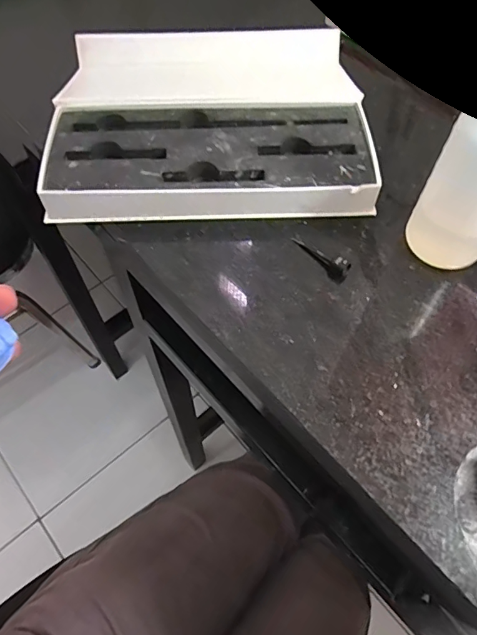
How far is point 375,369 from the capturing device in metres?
0.247

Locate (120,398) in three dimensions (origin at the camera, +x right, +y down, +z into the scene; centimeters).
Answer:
(-26.9, 18.6, 104.6)

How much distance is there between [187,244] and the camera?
290 mm

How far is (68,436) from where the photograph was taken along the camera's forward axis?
1012 mm

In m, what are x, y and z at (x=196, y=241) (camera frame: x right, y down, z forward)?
(-0.026, -0.049, 0.291)

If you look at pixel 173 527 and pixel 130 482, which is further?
pixel 130 482

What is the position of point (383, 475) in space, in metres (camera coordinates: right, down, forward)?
(0.069, 0.076, 0.220)

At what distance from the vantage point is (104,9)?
2.920 feet

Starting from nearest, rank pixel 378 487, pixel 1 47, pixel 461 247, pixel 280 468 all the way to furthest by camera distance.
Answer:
pixel 378 487
pixel 461 247
pixel 280 468
pixel 1 47

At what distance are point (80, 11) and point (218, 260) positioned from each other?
74.8 cm

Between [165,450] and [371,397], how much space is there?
848mm

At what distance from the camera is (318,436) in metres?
0.229

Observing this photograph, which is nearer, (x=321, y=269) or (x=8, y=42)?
(x=321, y=269)

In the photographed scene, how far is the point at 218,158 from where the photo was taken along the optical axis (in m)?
0.294

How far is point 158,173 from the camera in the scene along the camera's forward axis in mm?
290

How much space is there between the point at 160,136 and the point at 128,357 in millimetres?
816

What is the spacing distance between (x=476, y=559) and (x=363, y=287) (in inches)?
5.78

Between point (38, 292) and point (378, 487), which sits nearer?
point (378, 487)

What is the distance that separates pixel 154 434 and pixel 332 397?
833mm

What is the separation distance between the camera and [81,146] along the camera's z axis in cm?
29.9

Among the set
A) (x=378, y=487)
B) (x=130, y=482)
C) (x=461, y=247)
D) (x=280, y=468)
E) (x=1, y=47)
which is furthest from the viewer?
(x=130, y=482)

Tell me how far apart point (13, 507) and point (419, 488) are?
945mm

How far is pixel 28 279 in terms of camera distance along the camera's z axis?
103.5cm
